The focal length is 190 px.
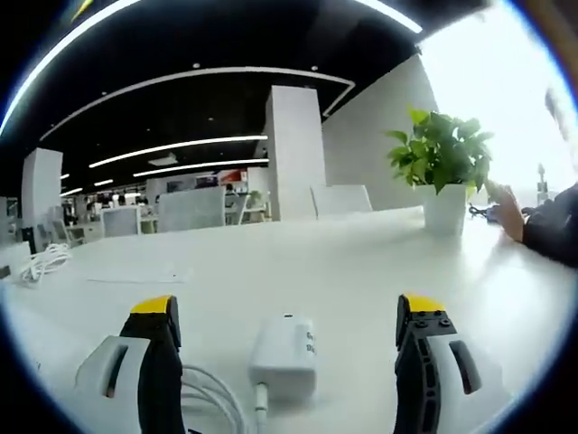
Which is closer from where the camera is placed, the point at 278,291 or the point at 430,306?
the point at 430,306

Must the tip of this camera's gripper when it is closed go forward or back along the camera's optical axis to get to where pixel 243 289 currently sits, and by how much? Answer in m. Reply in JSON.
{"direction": "forward", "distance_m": 0.102}

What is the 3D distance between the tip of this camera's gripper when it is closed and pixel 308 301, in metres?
0.078

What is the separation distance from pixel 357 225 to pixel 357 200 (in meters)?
0.634

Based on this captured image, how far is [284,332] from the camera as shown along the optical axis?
0.096 metres

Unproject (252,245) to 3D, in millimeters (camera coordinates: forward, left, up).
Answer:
(466, 88, -74)

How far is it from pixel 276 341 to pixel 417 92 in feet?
8.419

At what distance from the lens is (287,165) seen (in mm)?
2708

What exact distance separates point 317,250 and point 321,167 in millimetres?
2588

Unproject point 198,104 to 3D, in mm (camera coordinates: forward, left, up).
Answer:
(2614, 1542, 1912)

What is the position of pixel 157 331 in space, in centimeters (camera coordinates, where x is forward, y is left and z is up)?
(6.1, 6.1, -5.4)

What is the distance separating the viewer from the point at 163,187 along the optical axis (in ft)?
13.976

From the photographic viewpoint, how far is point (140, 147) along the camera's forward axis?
3374 mm

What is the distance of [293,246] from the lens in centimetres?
43.1

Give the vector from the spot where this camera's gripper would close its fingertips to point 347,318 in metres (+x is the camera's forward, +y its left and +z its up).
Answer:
(0.026, -0.044, -0.041)

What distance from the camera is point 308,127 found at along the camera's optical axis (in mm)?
2725

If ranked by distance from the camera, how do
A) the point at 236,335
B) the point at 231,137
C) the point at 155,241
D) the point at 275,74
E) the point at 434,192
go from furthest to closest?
1. the point at 231,137
2. the point at 275,74
3. the point at 155,241
4. the point at 434,192
5. the point at 236,335

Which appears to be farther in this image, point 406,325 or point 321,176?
point 321,176

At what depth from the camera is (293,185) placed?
2735mm

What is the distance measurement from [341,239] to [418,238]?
0.654ft

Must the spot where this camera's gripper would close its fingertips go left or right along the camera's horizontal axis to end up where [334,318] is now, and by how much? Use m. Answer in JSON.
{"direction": "right", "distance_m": 0.032}

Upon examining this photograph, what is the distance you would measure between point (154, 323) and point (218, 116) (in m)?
3.807

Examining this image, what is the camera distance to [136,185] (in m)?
4.070

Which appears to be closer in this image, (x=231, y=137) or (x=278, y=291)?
(x=278, y=291)

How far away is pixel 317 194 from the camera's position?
114.8cm

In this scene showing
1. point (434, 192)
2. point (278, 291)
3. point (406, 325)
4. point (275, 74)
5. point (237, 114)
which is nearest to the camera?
point (406, 325)

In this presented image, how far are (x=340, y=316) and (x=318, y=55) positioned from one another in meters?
2.743
